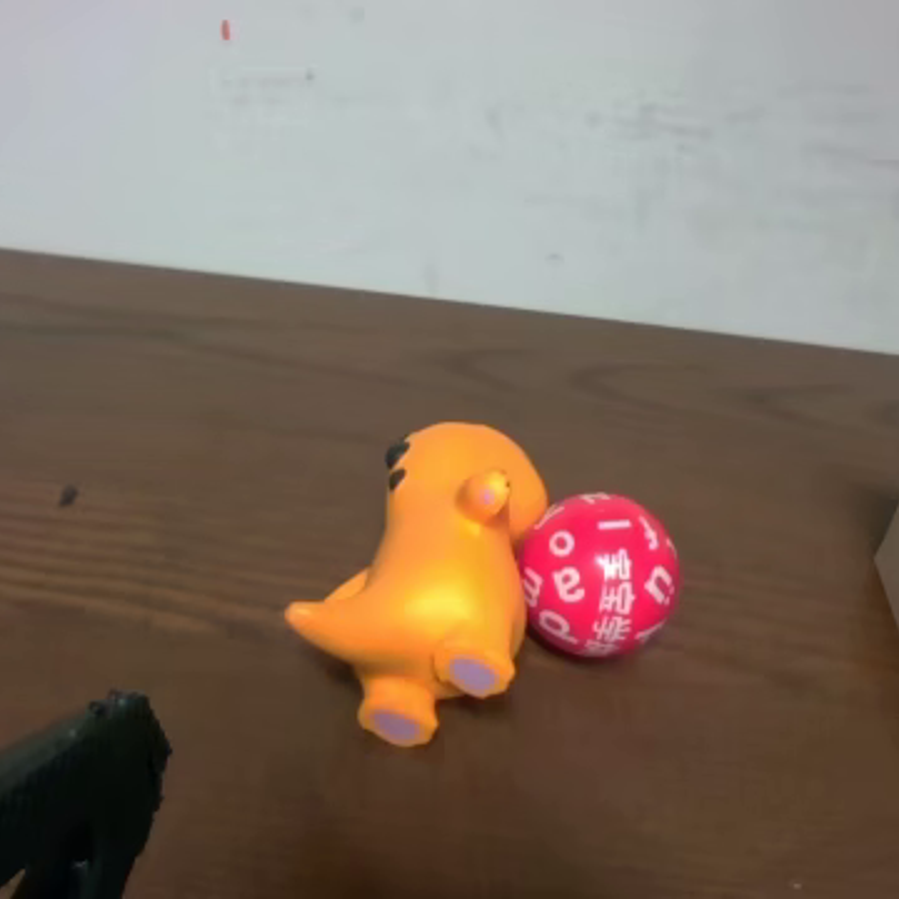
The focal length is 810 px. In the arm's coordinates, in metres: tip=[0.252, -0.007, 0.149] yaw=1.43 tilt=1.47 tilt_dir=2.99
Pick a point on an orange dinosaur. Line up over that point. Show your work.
Orange dinosaur: at (420, 623)
Spot straight below the gripper: below the picture
Error right in the picture ~ -0.022 m
Error up in the picture ~ 0.123 m
Picture right, in the arm's axes = (cos(yaw), sin(yaw)) = (cos(1.43), sin(1.43)) = (0.140, 0.990)
Picture up, in the arm's axes = (-sin(yaw), cos(yaw)) = (-0.990, 0.140)
Move = error right * picture right + error up * picture up = -0.022 * (0.140, 0.990) + 0.123 * (-0.990, 0.140) = (-0.125, -0.005) m
Goal = tip + move = (0.252, -0.007) + (-0.125, -0.005) = (0.127, -0.012) m
Distance to move = sqrt((-0.125)**2 + (-0.005)**2) = 0.125 m
Lined up before moving (within 0.02 m)? 0.125 >= 0.02, so no
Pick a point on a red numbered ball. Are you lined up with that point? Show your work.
Red numbered ball: at (600, 560)
Spot straight below the gripper: below the picture
Error right in the picture ~ 0.039 m
Error up in the picture ~ 0.163 m
Picture right, in the arm's axes = (cos(yaw), sin(yaw)) = (cos(1.43), sin(1.43)) = (0.140, 0.990)
Picture up, in the arm's axes = (-sin(yaw), cos(yaw)) = (-0.990, 0.140)
Move = error right * picture right + error up * picture up = 0.039 * (0.140, 0.990) + 0.163 * (-0.990, 0.140) = (-0.156, 0.061) m
Goal = tip + move = (0.252, -0.007) + (-0.156, 0.061) = (0.096, 0.054) m
Distance to move = sqrt((-0.156)**2 + 0.061**2) = 0.168 m
Lined up (within 0.02 m)? 0.168 >= 0.02, so no
